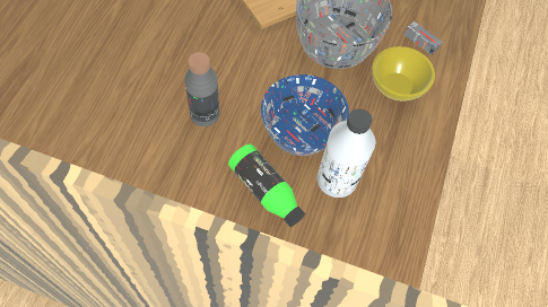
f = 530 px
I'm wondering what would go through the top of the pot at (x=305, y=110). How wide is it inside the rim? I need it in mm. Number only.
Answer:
130
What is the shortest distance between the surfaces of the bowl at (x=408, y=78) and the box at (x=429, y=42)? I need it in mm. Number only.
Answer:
48
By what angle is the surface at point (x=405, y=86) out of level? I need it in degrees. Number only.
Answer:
1
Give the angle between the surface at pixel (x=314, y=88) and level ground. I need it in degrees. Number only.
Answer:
73
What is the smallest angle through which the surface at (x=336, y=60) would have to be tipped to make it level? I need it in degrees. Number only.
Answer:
76
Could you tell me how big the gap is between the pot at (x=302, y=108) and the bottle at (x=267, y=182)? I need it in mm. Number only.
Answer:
30
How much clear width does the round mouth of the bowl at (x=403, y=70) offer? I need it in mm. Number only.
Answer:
93
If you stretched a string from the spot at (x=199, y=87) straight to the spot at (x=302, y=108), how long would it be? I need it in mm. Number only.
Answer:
195
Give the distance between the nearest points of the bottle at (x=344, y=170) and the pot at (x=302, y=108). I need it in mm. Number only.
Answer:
6
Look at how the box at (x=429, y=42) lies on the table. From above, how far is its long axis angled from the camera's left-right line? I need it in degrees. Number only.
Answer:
46
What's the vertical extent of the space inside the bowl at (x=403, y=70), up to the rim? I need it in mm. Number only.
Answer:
39
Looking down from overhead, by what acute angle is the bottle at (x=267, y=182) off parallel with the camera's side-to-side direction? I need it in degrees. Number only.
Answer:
51
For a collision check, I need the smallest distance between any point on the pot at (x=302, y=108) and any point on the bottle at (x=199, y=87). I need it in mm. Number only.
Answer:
69
